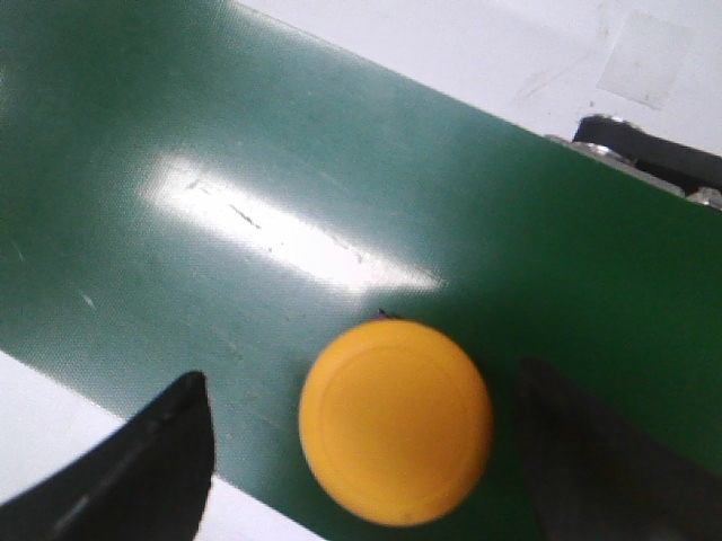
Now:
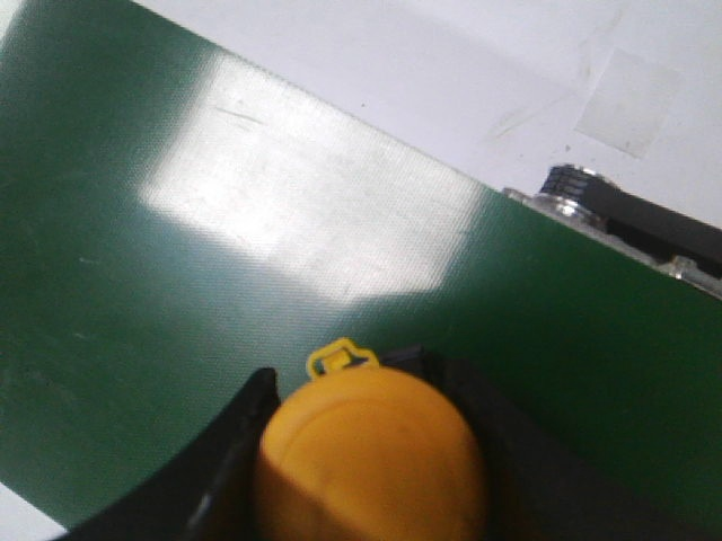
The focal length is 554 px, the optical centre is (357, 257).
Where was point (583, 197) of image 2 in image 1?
[613, 143]
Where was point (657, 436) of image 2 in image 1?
[694, 342]
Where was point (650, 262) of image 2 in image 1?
[680, 193]
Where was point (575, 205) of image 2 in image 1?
[607, 150]
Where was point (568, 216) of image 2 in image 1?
[603, 157]
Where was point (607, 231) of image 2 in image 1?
[639, 169]
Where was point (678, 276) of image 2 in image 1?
[705, 203]
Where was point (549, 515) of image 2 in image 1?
on the gripper
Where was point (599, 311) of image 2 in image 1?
[637, 237]
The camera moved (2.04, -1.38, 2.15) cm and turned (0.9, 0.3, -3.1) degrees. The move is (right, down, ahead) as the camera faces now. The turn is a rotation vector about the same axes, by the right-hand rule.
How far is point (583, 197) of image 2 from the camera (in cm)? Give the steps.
In image 1: (613, 143)
Lens distortion: small
With the camera's turn undone = (613, 143) rotated by (-0.9, -0.3, 3.1) degrees = (614, 166)
Shift in x = 614 - 583 = 31 px
Pixels from centre = 614 - 357 = 257 px
Depth = (focal length * move right - pixels from centre * move ahead) / shift = (554 * 2.04 - 257 * 2.15) / 31 = (1130.16 - 552.55) / 31 = 577.61 / 31 = 18.6 cm
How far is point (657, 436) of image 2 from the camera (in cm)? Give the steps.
In image 1: (694, 342)
Lens distortion: small
With the camera's turn undone = (694, 342) rotated by (-0.9, -0.3, 3.1) degrees = (686, 369)
Shift in y = 369 - 436 = -67 px
Pixels from centre = 369 - 257 = 112 px
Depth = (focal length * move down - pixels from centre * move ahead) / shift = (554 * (-1.38) - 112 * 2.15) / (-67) = (-764.52 - 240.8) / (-67) = -1005.32 / (-67) = 15.0 cm
